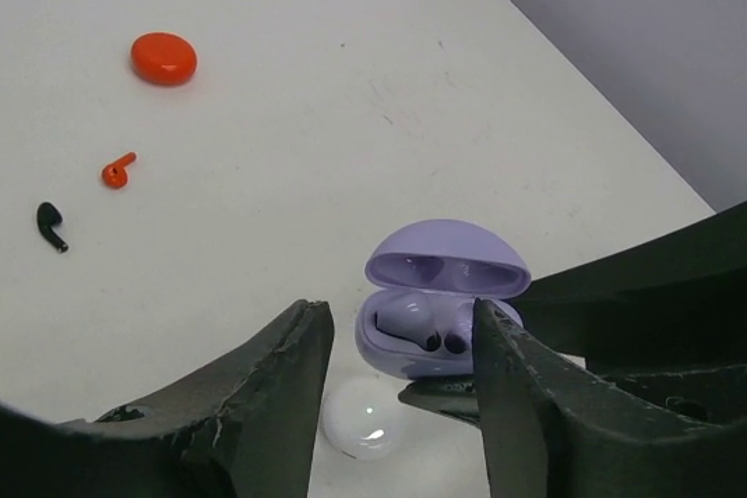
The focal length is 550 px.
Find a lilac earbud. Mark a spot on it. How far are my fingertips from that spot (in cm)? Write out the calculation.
Where the fingertips would meet: pixel (397, 313), depth ≈ 14.9 cm
Lilac earbud: pixel (404, 317), depth ≈ 16.0 cm
Forward = object depth - fingertip depth = 16.0 - 14.9 = 1.1 cm
Right of the fingertips ≈ 0.2 cm
Down from the fingertips ≈ 0.2 cm
Distance = √(forward² + right² + down²) = √(1.1² + 0.2² + 0.2²) = 1.1 cm
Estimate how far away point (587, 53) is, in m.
0.684
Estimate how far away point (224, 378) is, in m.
0.091
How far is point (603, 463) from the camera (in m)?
0.053
